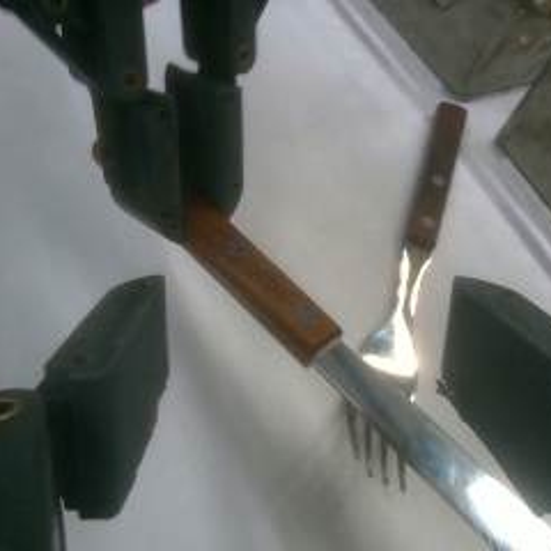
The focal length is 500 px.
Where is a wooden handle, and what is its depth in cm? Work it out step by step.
Location: (283, 308)
Edge pixels: (235, 297), (269, 263)
Size in pixels = √((269 − 235)² + (297 − 263)²) = 48 px
Physical size ≈ 1.3 cm
Depth = focal length × physical size / size in pixels = 500 × 1.3 / 48 = 13.5 cm
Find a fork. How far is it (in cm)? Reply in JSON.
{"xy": [389, 350], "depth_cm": 19.0}
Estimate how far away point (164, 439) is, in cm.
16.1
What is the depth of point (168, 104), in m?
0.120
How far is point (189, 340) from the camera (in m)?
0.180
